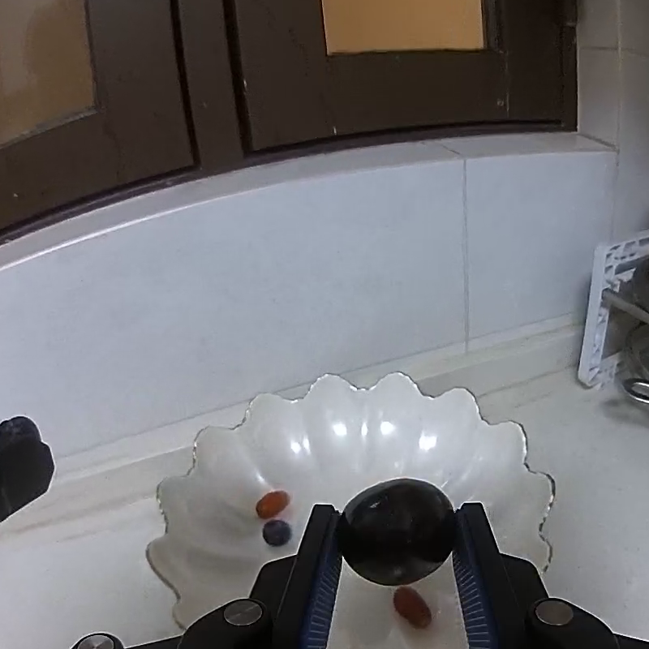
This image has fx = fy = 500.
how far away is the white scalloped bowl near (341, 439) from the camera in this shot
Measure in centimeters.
43.8 centimeters.
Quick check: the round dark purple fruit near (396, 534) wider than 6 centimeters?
No.
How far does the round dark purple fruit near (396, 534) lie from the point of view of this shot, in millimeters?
110 millimeters.
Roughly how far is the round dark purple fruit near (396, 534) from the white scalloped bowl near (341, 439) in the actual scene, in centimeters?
33.3 centimeters.
